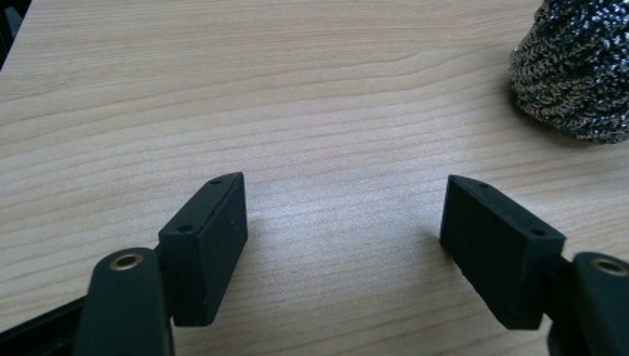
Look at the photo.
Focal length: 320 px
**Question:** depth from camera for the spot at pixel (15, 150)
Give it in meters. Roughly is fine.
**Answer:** 0.12 meters

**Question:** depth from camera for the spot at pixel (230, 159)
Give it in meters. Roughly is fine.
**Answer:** 0.12 meters

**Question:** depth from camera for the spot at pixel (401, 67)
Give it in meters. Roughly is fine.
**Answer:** 0.15 meters

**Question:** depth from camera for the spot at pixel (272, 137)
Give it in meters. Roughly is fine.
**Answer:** 0.13 meters

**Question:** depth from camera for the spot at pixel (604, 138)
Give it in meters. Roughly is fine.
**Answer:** 0.12 meters

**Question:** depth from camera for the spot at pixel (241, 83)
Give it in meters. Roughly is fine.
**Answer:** 0.14 meters

